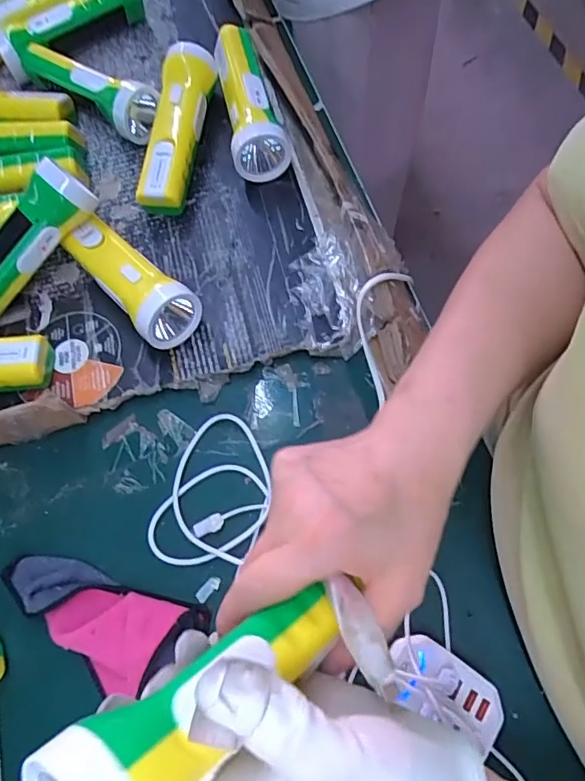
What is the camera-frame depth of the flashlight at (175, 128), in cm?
50.6
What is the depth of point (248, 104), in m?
0.483
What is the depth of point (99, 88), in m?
0.518
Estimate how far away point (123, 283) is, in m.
0.425
